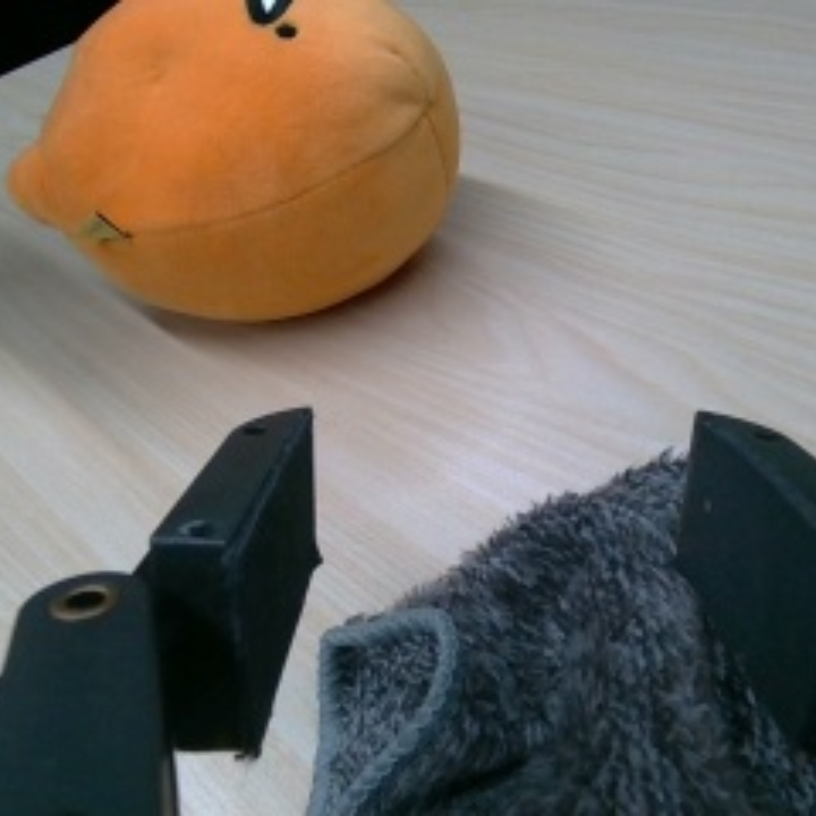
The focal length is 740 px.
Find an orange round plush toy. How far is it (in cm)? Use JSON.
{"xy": [239, 161], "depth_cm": 21.3}
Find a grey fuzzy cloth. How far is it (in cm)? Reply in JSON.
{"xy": [535, 691], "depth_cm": 13.5}
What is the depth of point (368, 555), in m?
0.197
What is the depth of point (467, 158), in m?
0.340
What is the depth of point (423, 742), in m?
0.126
